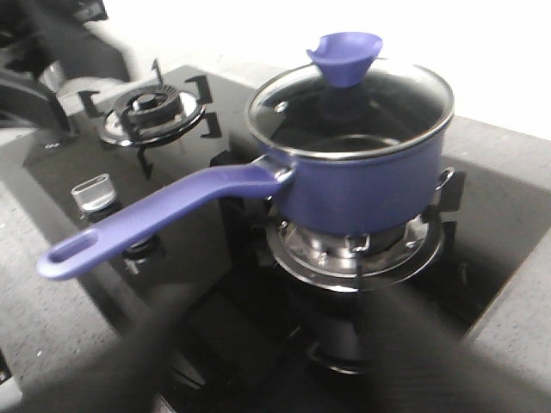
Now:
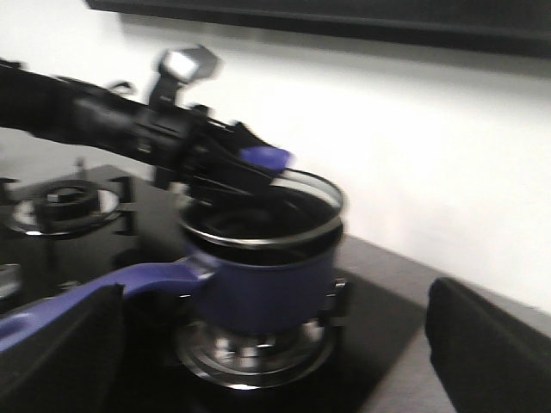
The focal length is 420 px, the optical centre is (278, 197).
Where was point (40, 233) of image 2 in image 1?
[131, 142]
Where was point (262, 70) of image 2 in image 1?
out of view
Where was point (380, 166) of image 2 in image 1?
[501, 19]
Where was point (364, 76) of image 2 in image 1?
out of view
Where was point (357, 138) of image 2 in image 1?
out of view
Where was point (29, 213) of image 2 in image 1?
[116, 124]
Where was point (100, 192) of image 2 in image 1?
[180, 94]
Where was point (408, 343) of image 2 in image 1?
[539, 237]
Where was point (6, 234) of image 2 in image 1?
[102, 146]
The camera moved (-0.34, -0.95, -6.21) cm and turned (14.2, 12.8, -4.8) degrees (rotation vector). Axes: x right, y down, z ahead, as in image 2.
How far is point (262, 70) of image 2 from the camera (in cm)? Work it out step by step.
Match in image 1: out of view, so can't triangulate
Depth by eye ≈ 70.6 cm
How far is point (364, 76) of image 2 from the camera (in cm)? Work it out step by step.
Match in image 1: out of view, so can't triangulate
Depth by eye ≈ 60.3 cm
